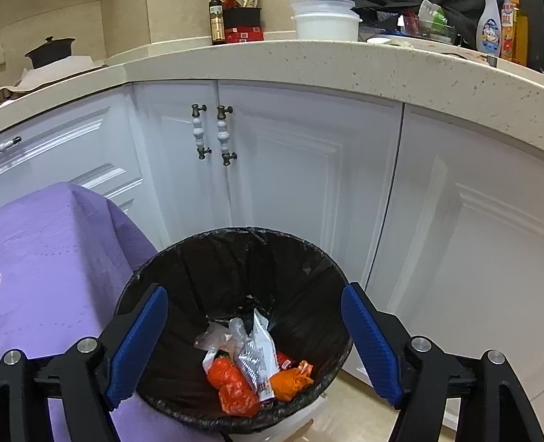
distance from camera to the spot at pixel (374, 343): 3.2 in.
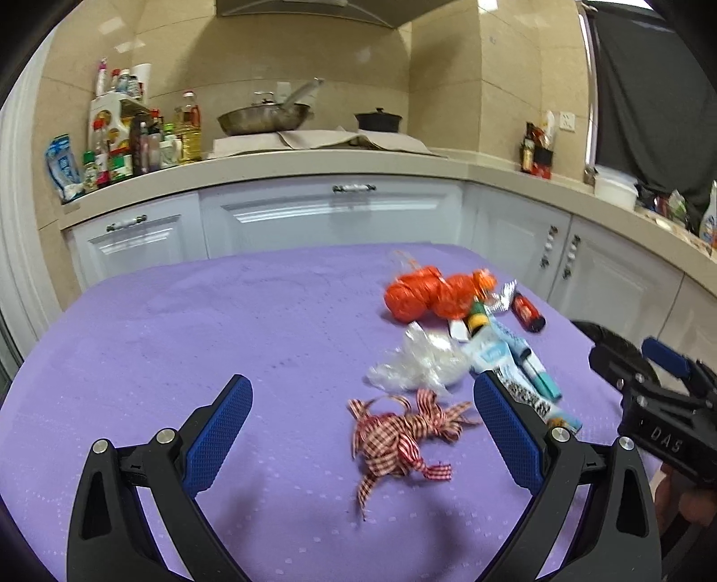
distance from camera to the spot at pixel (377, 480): 5.5 in.
